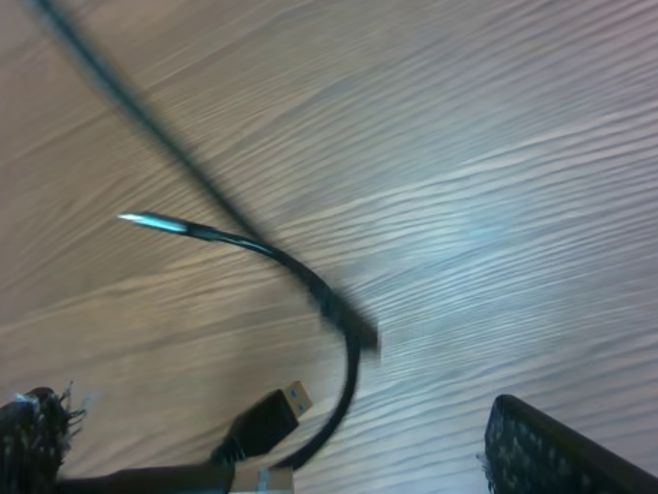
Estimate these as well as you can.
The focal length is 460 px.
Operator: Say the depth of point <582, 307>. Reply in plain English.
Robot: Point <582, 307> lies at roughly 363 millimeters from the camera.
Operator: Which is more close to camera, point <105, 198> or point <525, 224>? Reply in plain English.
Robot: Of the two, point <105, 198> and point <525, 224>, the one nearest the camera is point <525, 224>.
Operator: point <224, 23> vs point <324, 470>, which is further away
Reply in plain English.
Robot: Of point <224, 23> and point <324, 470>, the one sitting further away is point <224, 23>.
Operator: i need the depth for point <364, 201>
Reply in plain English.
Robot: The camera sees point <364, 201> at a depth of 424 millimeters.
